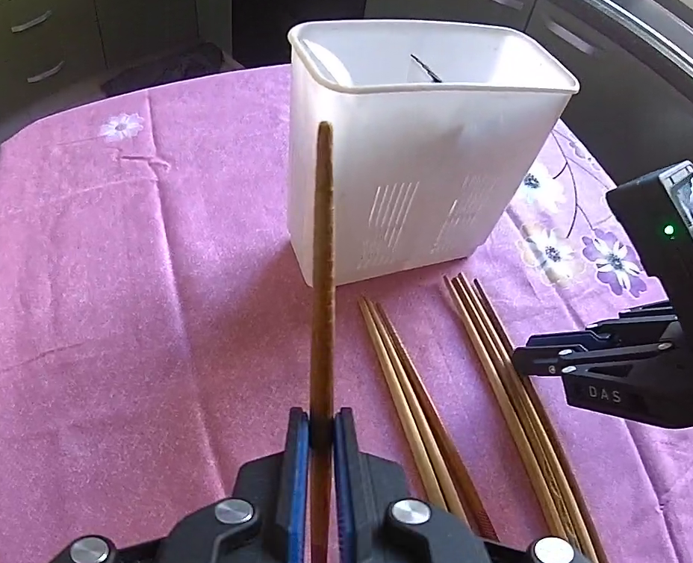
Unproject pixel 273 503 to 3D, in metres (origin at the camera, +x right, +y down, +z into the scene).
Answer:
(-0.014, 0.044, 0.082)

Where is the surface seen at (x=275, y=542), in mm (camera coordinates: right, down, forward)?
(-12, 46, 71)

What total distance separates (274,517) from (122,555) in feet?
0.099

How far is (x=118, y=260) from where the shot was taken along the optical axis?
0.968ft

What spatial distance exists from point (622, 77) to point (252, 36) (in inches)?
48.22

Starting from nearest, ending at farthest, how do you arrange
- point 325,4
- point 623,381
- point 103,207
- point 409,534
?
point 409,534 → point 623,381 → point 103,207 → point 325,4

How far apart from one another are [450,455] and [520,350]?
0.082 metres

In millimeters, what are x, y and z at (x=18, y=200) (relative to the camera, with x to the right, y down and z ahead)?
(-275, -74, 313)

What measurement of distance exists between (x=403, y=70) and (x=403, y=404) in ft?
0.623

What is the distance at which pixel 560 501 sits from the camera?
0.242 metres

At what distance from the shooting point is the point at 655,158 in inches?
25.61

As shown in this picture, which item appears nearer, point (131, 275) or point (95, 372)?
point (95, 372)

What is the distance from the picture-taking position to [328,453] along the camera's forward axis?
0.387 ft

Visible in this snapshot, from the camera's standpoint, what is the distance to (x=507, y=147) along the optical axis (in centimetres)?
23.0

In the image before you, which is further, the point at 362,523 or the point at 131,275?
the point at 131,275

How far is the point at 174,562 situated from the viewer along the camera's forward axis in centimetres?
6.0

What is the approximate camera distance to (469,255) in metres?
0.332

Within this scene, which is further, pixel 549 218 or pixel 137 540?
pixel 549 218

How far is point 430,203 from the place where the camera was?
25.5cm

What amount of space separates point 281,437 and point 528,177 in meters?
0.322

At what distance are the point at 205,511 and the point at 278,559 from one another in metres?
0.017

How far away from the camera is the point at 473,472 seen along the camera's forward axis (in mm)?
250

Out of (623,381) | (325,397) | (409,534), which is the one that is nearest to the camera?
(409,534)
